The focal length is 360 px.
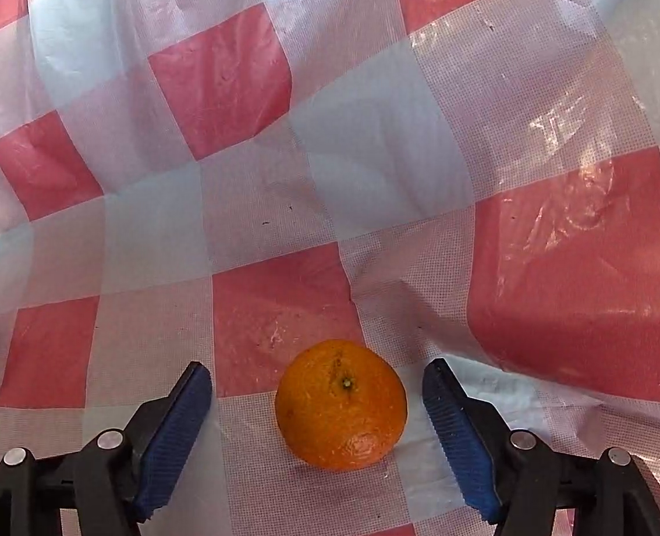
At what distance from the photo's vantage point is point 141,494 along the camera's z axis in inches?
2.20

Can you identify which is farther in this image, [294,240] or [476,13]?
[294,240]

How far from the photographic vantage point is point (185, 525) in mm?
86

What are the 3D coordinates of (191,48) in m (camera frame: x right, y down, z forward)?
(-0.057, -0.092, 0.121)

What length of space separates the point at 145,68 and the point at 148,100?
0.60 inches

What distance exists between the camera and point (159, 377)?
0.119m

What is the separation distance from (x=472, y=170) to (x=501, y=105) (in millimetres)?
21

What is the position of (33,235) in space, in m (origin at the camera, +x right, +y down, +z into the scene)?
(-0.169, -0.020, 0.153)

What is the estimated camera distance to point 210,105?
138 millimetres

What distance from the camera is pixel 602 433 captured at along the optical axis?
7.5 centimetres

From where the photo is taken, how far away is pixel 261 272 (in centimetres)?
14.5

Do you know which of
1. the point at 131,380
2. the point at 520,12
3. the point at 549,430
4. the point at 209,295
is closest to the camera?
the point at 520,12

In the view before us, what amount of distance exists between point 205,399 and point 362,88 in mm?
115

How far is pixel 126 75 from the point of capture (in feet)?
0.397

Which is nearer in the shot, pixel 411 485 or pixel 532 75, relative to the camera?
pixel 532 75

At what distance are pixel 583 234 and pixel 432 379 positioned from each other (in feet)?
0.209

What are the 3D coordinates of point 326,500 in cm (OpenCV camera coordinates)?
(0.0, 7.2, 9.5)

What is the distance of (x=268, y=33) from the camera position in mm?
122

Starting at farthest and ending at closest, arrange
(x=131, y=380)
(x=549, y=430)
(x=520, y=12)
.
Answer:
(x=131, y=380) → (x=549, y=430) → (x=520, y=12)

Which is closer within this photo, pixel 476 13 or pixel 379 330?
pixel 476 13

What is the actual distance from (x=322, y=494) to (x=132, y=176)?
0.160 m

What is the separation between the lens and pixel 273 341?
130mm

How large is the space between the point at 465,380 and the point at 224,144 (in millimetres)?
138
